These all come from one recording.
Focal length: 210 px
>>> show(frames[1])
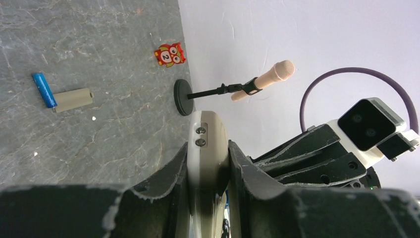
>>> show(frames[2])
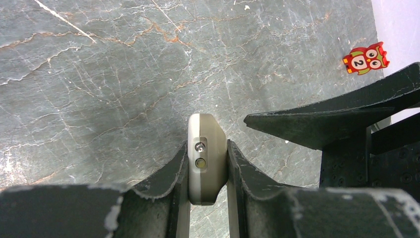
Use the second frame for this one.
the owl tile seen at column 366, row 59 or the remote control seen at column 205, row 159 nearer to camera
remote control
